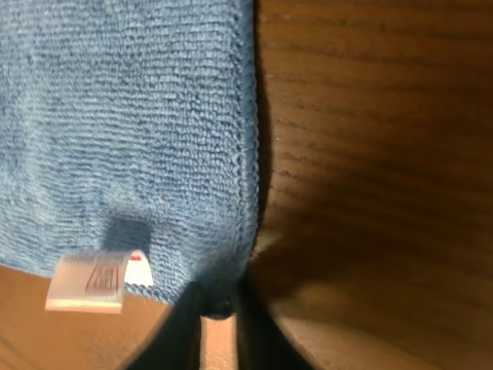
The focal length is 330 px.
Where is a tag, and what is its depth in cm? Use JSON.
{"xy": [92, 273], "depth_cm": 9.8}
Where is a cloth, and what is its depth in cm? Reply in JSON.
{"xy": [72, 124], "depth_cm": 9.7}
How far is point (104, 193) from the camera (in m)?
0.10
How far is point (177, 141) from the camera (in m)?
0.09
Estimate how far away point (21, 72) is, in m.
0.10
